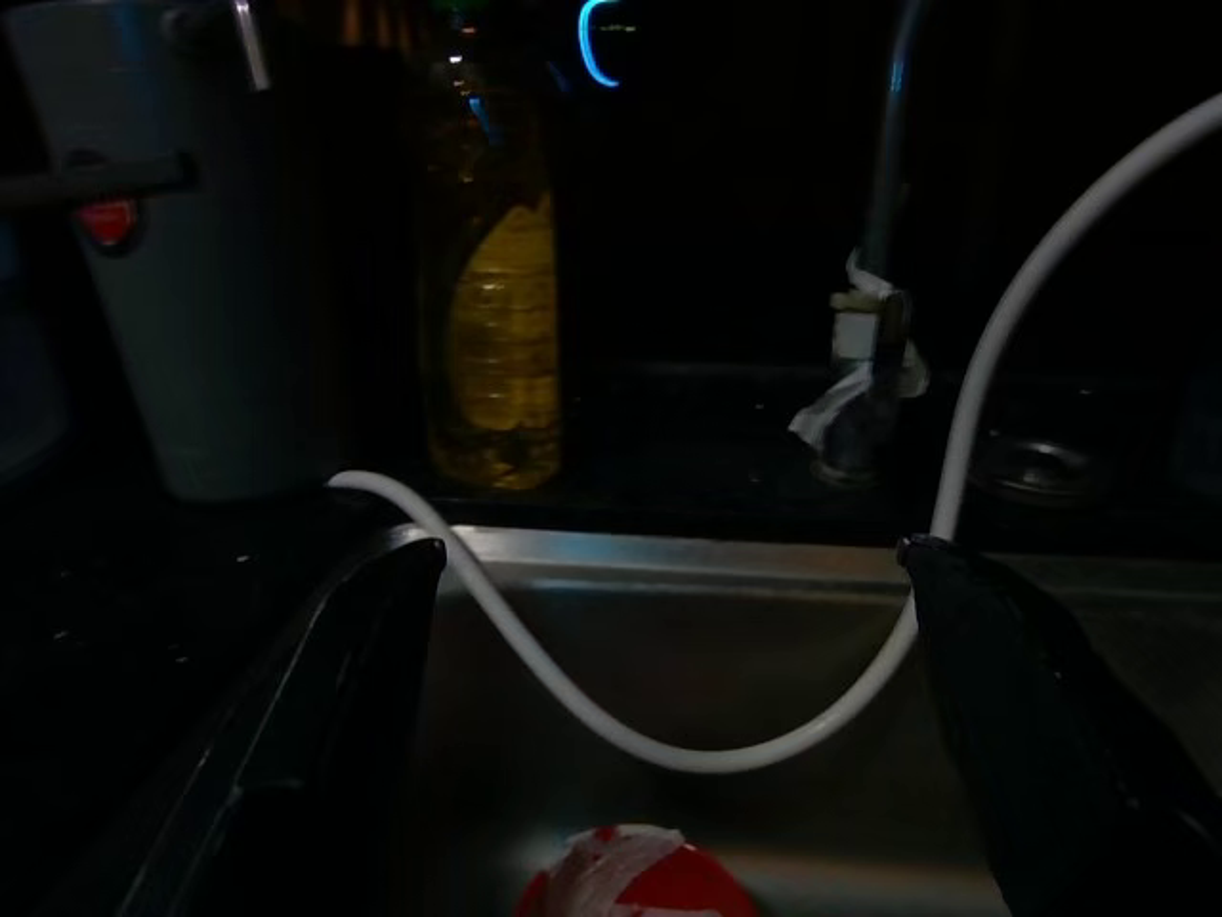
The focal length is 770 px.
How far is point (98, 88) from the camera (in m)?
0.330
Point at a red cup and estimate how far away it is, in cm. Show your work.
Location: (640, 881)
Opposite edges: (537, 871), (730, 871)
Apparent size = 730 - 537 = 193 px
Real size ≈ 10.0 cm
Depth = focal length * real size / apparent size = 770 * 10.0 / 193 = 39.9 cm
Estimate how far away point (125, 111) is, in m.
0.333
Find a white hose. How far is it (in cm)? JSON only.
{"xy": [669, 755], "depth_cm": 38.3}
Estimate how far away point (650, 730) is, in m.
0.423
